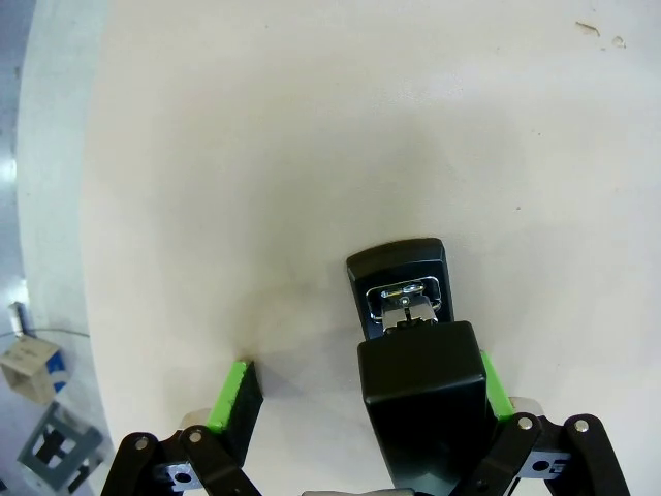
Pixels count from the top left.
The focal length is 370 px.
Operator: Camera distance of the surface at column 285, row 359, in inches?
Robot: 6 inches from the camera.
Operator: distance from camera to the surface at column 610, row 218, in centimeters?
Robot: Approximately 12 centimeters.
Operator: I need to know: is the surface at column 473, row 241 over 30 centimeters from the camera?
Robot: No.
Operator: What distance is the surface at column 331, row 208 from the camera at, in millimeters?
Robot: About 122 millimeters.
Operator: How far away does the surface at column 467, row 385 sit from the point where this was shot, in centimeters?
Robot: 7 centimeters.
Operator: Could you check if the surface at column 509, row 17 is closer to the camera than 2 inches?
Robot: No.
